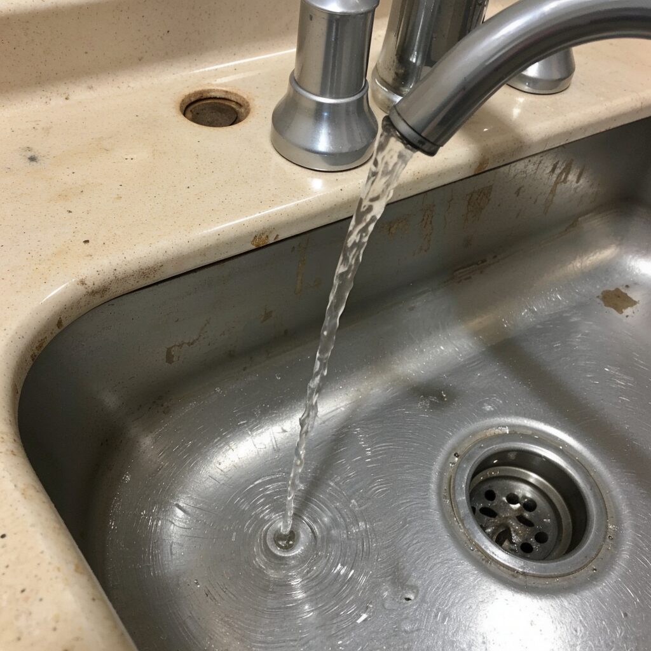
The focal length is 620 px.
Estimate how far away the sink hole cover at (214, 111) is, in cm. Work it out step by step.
Edge pixels: (179, 108), (249, 108)
Physical span: about 5.8 cm
Span in pixels = 249 - 179 = 70 px
Distance from the camera = focal length * physical span / span in pixels = 620 * 5.8 / 70 = 51.4 cm
